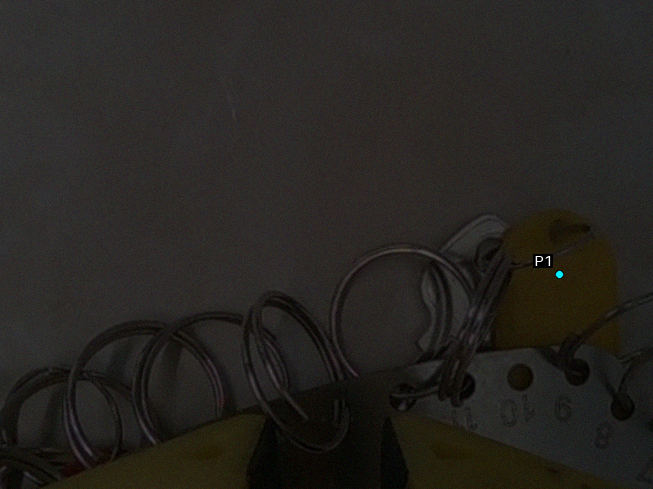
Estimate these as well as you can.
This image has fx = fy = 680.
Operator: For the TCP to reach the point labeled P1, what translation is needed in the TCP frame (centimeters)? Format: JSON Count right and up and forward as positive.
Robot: {"right_cm": 3.7, "up_cm": 1.3, "forward_cm": 2.5}
